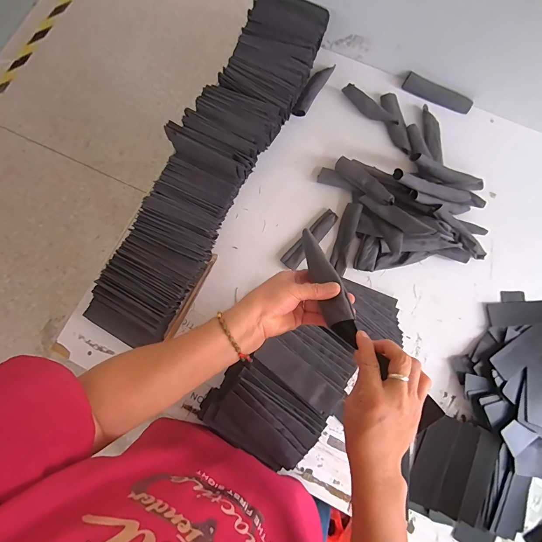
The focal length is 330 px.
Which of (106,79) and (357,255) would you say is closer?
(357,255)

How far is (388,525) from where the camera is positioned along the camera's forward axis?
0.32 metres

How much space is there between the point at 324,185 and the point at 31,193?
160.1 centimetres

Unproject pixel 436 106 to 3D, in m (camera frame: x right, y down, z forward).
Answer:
(0.367, -0.366, 0.729)

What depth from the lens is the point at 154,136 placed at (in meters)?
1.64

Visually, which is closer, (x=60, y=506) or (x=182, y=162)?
(x=60, y=506)

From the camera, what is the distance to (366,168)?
67.3cm

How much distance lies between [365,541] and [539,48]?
89.8cm

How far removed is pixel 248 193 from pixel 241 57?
0.27 m

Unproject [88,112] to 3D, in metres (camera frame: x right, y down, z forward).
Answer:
(-0.953, -0.832, 1.718)

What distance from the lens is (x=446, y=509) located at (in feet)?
1.81

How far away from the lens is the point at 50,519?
207mm

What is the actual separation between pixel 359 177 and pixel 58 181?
5.109 ft

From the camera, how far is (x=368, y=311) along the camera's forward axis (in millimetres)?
595

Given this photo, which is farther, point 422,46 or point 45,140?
point 45,140

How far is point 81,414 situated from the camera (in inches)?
12.27

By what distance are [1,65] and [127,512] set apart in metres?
2.41

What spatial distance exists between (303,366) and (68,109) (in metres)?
1.93

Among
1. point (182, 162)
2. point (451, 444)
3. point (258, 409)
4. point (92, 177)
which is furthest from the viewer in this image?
point (92, 177)

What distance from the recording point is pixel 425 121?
2.367ft

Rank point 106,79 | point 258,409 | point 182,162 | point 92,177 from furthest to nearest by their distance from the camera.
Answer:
1. point 106,79
2. point 92,177
3. point 182,162
4. point 258,409

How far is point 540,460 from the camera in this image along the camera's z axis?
0.57 meters

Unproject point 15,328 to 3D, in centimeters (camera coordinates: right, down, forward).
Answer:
(-111.4, 25.2, 142.8)
